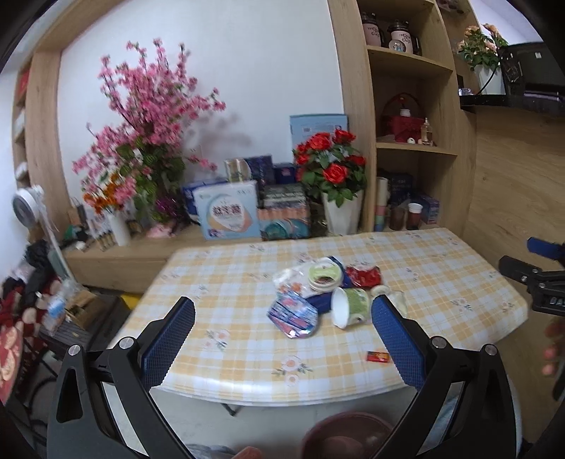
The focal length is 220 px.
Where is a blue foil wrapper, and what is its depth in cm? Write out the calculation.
Position in the image: (294, 314)
Edge pixels: (280, 330), (306, 300)
Size in pixels = √((306 - 280)² + (330 - 300)²) = 40 px
Physical size ≈ 8.7 cm
Distance = focal length · physical size / size in pixels = 220 · 8.7 / 40 = 47.8 cm
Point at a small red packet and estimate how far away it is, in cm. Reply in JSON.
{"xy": [378, 357], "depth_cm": 35.0}
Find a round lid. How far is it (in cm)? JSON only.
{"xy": [323, 278], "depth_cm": 50.0}
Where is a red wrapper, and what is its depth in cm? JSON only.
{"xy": [364, 275], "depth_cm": 54.5}
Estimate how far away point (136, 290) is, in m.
1.001
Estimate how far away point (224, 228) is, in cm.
93.6
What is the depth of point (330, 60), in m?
0.814
